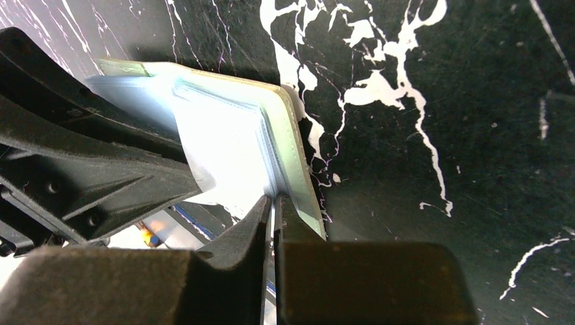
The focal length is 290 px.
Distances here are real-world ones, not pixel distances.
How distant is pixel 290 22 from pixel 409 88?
0.133 ft

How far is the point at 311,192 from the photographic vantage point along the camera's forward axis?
133 mm

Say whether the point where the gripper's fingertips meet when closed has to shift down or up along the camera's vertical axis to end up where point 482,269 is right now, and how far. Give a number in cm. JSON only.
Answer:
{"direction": "down", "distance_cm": 1.8}

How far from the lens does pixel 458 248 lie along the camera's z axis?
0.101m

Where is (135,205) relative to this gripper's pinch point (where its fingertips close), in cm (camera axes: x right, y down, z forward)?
(-8.2, 0.6, 2.3)

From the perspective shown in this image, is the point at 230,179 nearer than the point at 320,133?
No

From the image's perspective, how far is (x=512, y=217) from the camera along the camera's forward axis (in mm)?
80

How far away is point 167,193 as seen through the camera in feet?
0.558

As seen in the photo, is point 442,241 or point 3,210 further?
point 3,210

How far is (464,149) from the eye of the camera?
0.078 metres

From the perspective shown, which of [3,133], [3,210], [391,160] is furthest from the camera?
[3,210]

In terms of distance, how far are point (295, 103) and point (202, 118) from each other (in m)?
0.051

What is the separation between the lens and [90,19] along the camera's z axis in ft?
0.610

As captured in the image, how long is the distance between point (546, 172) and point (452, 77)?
3.1cm

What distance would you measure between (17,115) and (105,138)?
37 millimetres

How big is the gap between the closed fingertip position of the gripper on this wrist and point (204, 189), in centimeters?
4.7

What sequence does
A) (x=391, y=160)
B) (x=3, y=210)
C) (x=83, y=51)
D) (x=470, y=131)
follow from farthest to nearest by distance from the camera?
(x=83, y=51), (x=3, y=210), (x=391, y=160), (x=470, y=131)

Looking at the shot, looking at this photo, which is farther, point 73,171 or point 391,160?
point 73,171

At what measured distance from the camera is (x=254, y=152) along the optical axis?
130 millimetres

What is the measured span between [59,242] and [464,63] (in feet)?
0.669

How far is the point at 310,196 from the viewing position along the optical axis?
0.438 ft

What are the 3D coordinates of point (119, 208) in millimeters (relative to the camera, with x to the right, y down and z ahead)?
(-99, 26, 172)

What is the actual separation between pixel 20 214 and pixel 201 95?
115 millimetres

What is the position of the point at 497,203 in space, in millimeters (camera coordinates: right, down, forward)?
(58, 11, 81)

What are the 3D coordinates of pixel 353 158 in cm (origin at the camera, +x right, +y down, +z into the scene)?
(2.4, -0.2, 10.7)

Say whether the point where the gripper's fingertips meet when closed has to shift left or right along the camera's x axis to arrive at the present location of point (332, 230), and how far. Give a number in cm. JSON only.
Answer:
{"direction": "right", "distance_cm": 3.1}

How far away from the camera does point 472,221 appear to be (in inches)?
3.53
